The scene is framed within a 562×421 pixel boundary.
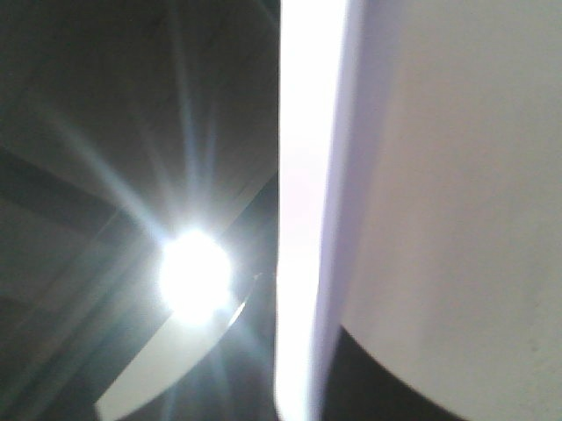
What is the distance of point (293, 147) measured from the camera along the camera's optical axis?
0.078 m

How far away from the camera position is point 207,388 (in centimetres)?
6.6

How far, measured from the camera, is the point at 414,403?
0.062 m

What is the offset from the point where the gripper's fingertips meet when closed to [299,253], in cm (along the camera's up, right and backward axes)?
(1.9, 0.3, 4.0)

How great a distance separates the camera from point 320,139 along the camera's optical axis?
0.072 meters

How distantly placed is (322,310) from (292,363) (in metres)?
0.017

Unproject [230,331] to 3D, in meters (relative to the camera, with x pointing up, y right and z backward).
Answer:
(-0.027, -0.010, -0.086)

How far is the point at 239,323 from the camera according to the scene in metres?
0.088

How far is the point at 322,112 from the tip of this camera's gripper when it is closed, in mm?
66

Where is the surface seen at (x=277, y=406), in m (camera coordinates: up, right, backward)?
(-0.053, -0.001, -0.110)

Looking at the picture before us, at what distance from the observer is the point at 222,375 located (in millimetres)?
70

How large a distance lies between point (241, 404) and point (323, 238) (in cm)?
3.0

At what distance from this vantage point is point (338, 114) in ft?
0.232

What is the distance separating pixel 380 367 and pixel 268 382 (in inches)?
0.75

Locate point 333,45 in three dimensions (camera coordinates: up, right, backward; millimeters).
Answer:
(23, 8, -66)

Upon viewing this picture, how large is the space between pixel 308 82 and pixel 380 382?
49 millimetres

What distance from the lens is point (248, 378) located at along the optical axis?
0.227 feet

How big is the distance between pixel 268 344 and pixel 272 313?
0.012 metres

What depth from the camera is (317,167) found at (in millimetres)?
74
